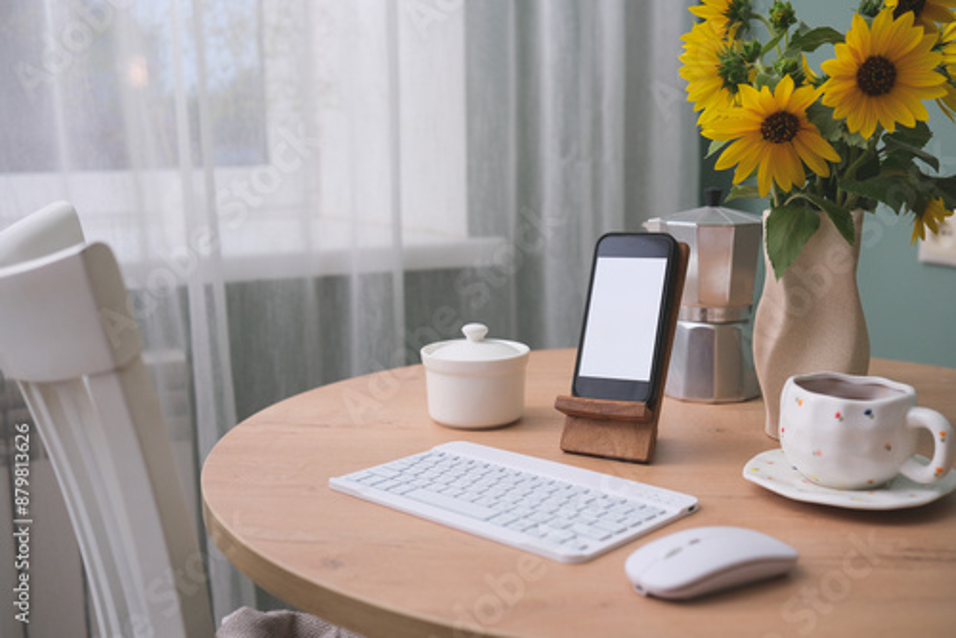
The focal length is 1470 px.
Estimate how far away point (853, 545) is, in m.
0.952
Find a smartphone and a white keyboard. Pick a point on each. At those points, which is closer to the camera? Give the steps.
Smartphone: pixel (628, 318), depth ≈ 113.3 cm
White keyboard: pixel (521, 499), depth ≈ 101.4 cm
Comparison: 101.4 < 113.3
Answer: white keyboard
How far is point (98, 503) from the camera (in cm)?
96.4
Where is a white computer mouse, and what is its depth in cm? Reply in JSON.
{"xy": [706, 562], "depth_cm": 87.9}
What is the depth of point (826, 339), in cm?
112.4
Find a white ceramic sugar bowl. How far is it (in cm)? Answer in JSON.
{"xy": [475, 379], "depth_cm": 116.6}
